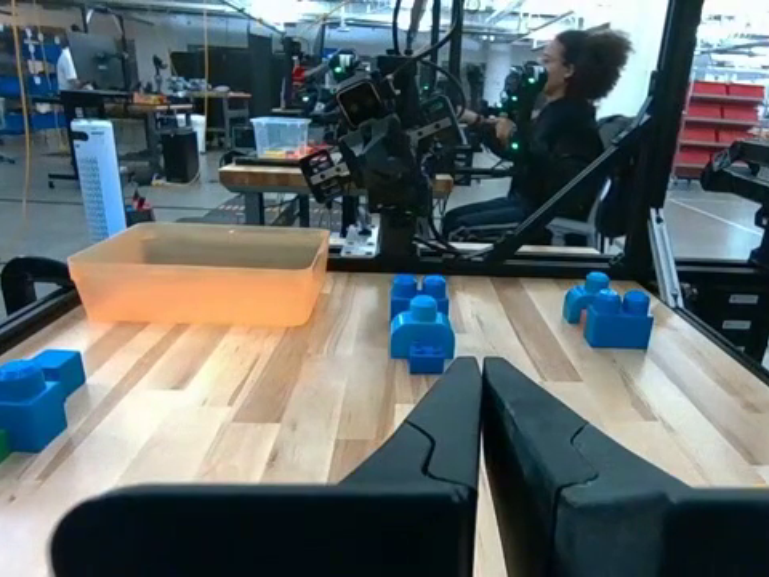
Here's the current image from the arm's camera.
How far is the fingertip position from the small blue block near (60, 363) in metres? Roughly is fine. Answer: 0.42
I need to line up with the large blue block near (420, 327). How far sideways in metres? Roughly is fine. Positive means right. Answer: -0.03
What forward distance along the approach axis separates the fingertips from the large blue block near (420, 327) in metres? Roughly is fine. Answer: 0.36
